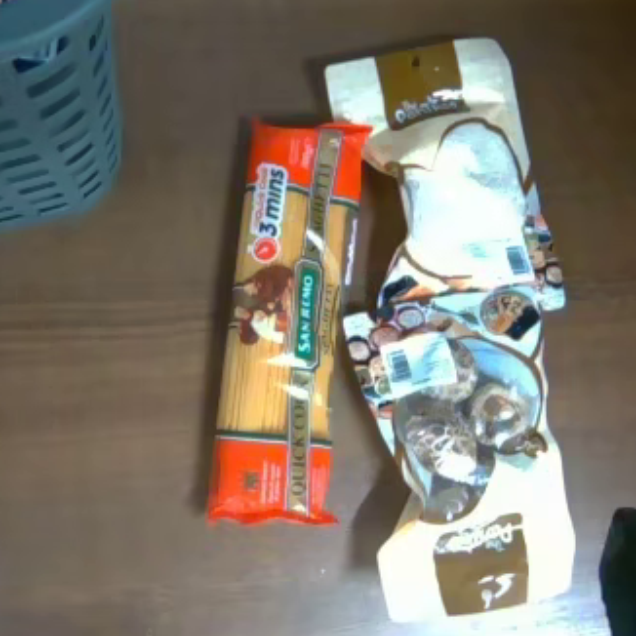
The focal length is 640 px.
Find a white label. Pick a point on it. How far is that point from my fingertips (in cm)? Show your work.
Where the fingertips would meet: pixel (291, 539), depth ≈ 9.5 cm
White label: pixel (418, 357), depth ≈ 46.5 cm
Ahead = object depth − fingertip depth = 46.5 − 9.5 = 37.0 cm
Right of the fingertips ≈ 9.2 cm
Down from the fingertips ≈ 0.2 cm
Distance = √(ahead² + right² + down²) = √(37.0² + 9.2² + 0.2²) = 38.1 cm
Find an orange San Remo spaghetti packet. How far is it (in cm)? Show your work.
Position in the image: (295, 237)
Edge pixels: (271, 520), (306, 130)
Span in the image = √((306 − 271)² + (520 − 130)²) = 392 px
Physical span ≈ 28.0 cm
Depth = focal length × physical span / span in the image = 640 × 28.0 / 392 = 45.7 cm
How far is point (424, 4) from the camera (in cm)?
55.5
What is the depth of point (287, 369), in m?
0.441
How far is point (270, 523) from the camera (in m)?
0.455
